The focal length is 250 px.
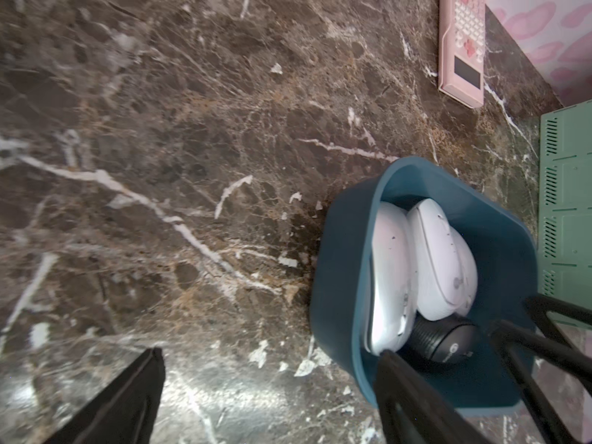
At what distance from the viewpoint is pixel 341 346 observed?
162 mm

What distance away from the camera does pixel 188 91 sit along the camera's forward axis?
167mm

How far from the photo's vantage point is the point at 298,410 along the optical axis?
19.9cm

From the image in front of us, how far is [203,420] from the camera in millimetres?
160

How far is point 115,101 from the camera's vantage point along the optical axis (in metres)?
0.143

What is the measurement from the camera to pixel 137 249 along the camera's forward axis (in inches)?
5.72

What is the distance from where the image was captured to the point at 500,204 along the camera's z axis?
15.46 inches

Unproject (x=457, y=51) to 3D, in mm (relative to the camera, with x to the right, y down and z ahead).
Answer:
(191, -193, 324)

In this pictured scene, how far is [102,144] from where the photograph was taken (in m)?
0.138

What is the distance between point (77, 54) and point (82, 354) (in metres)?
0.165

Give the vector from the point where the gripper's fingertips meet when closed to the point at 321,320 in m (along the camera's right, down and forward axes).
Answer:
(0.028, 0.017, 0.090)

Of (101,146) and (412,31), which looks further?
(412,31)

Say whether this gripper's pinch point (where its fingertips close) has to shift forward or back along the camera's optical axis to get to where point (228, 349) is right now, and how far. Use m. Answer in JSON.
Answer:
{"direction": "forward", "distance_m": 0.077}

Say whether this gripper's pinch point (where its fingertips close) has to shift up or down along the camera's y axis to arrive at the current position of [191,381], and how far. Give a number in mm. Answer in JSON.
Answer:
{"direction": "down", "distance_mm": 49}

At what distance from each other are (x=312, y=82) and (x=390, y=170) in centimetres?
11.1

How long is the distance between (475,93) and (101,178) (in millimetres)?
417

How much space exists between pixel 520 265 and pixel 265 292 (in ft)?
0.873

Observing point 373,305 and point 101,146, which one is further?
point 373,305

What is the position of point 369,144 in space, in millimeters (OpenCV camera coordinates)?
(71, -73, 258)

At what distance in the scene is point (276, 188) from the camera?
0.658ft

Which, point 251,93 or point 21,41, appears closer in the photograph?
point 21,41

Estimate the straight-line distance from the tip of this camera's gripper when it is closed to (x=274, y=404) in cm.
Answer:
12.3

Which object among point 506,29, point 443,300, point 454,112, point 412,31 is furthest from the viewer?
point 506,29

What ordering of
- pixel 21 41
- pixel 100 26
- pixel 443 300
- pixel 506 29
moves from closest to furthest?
1. pixel 21 41
2. pixel 100 26
3. pixel 443 300
4. pixel 506 29

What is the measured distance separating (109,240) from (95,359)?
0.065 m

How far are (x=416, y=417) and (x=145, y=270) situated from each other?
15.0 cm

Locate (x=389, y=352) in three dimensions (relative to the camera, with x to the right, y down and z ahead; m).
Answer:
(0.034, 0.046, 0.098)
